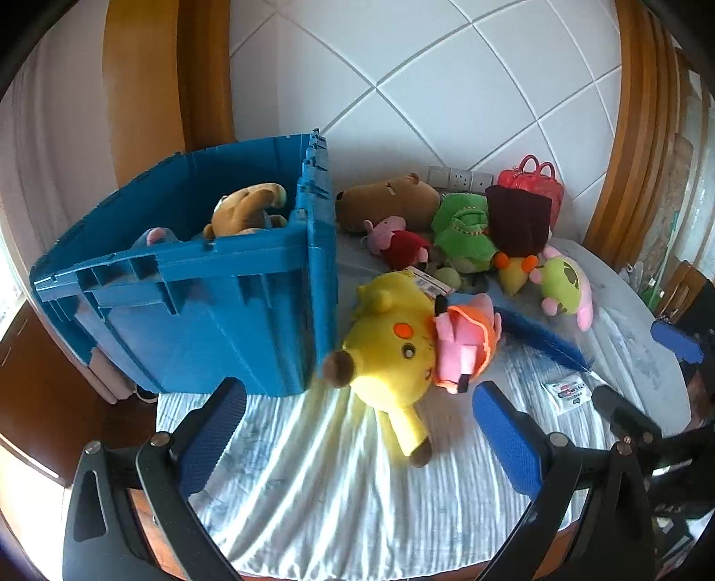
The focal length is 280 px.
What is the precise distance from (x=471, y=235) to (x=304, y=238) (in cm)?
50.1

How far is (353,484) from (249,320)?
24.9 centimetres

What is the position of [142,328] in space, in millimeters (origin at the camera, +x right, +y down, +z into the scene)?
(-257, 32, 256)

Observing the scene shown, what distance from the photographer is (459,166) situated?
813 millimetres

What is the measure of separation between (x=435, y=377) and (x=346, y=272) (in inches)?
13.62

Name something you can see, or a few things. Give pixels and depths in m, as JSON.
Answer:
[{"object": "pink-and-orange plush", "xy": [464, 344], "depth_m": 0.334}, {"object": "green-and-pink plush", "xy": [565, 286], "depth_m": 0.495}, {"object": "brown plush", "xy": [389, 201], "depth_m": 0.689}, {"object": "yellow plush", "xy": [389, 349], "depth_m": 0.331}, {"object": "blue strip", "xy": [544, 339], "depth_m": 0.468}, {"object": "blue crate", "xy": [209, 308], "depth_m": 0.242}]

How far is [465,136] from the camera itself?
2.437 ft

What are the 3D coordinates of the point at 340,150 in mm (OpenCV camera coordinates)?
(-52, -474, 768)

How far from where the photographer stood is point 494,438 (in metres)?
0.086

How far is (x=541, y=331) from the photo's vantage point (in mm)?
476

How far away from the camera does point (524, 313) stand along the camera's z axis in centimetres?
55.4

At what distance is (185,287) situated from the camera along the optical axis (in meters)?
0.216

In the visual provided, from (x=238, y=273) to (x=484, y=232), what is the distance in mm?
572

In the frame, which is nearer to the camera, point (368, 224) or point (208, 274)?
point (208, 274)

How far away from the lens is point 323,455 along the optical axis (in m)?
0.333

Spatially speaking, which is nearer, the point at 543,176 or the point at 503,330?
the point at 503,330

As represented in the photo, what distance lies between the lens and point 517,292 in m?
0.608

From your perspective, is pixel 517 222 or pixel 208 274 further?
pixel 517 222
